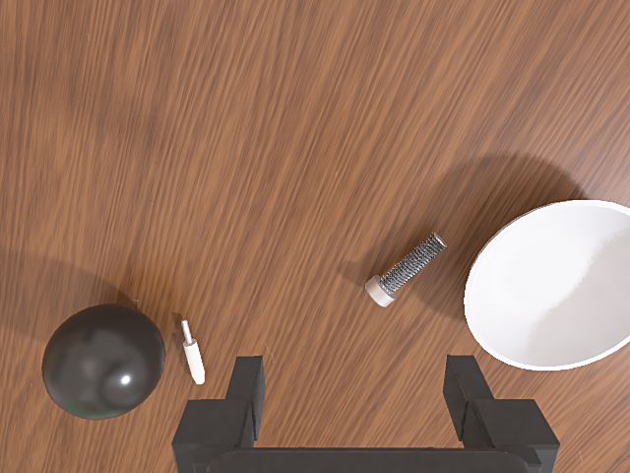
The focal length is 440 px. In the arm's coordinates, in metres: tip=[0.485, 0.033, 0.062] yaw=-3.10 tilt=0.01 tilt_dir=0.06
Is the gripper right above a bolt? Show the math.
Bolt: at (404, 270)
Where the gripper would land: (345, 249)
Error right in the picture ≈ 0.033 m
Error up in the picture ≈ -0.006 m
Picture right, in the arm's axes = (cos(yaw), sin(yaw)) = (cos(-3.10), sin(-3.10)) = (-0.999, -0.042)
Picture up, in the arm's axes = (-sin(yaw), cos(yaw)) = (0.042, -0.999)
Move = error right · picture right + error up · picture up = 0.033 · (-0.999, -0.042) + (-0.006) · (0.042, -0.999) = (-0.033, 0.005) m
Goal = tip + move = (0.485, 0.033) + (-0.033, 0.005) = (0.452, 0.038) m
Distance to move = √((-0.033)² + 0.005²) = 0.033 m
Lined up (within 0.02 m)? 0.033 ≥ 0.02, so no
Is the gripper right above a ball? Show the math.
Ball: at (103, 362)
Where the gripper would land: (345, 249)
Error right in the picture ≈ -0.130 m
Error up in the picture ≈ -0.039 m
Picture right, in the arm's axes = (cos(yaw), sin(yaw)) = (cos(-3.10), sin(-3.10)) = (-0.999, -0.042)
Picture up, in the arm's axes = (-sin(yaw), cos(yaw)) = (0.042, -0.999)
Move = error right · picture right + error up · picture up = -0.130 · (-0.999, -0.042) + (-0.039) · (0.042, -0.999) = (0.128, 0.044) m
Goal = tip + move = (0.485, 0.033) + (0.128, 0.044) = (0.613, 0.077) m
Distance to move = √(0.128² + 0.044²) = 0.135 m
Lined up (within 0.02 m)? 0.135 ≥ 0.02, so no
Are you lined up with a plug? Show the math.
Plug: at (193, 355)
Where the gripper would land: (345, 249)
Error right in the picture ≈ -0.100 m
Error up in the picture ≈ -0.073 m
Picture right, in the arm's axes = (cos(yaw), sin(yaw)) = (cos(-3.10), sin(-3.10)) = (-0.999, -0.042)
Picture up, in the arm's axes = (-sin(yaw), cos(yaw)) = (0.042, -0.999)
Move = error right · picture right + error up · picture up = -0.100 · (-0.999, -0.042) + (-0.073) · (0.042, -0.999) = (0.097, 0.077) m
Goal = tip + move = (0.485, 0.033) + (0.097, 0.077) = (0.582, 0.110) m
Distance to move = √(0.097² + 0.077²) = 0.124 m
Lined up (within 0.02 m)? 0.124 ≥ 0.02, so no
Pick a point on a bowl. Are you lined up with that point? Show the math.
Bowl: at (553, 286)
Where the gripper would land: (345, 249)
Error right in the picture ≈ 0.126 m
Error up in the picture ≈ -0.023 m
Picture right, in the arm's axes = (cos(yaw), sin(yaw)) = (cos(-3.10), sin(-3.10)) = (-0.999, -0.042)
Picture up, in the arm's axes = (-sin(yaw), cos(yaw)) = (0.042, -0.999)
Move = error right · picture right + error up · picture up = 0.126 · (-0.999, -0.042) + (-0.023) · (0.042, -0.999) = (-0.127, 0.018) m
Goal = tip + move = (0.485, 0.033) + (-0.127, 0.018) = (0.358, 0.051) m
Distance to move = √((-0.127)² + 0.018²) = 0.128 m
Lined up (within 0.02 m)? 0.128 ≥ 0.02, so no
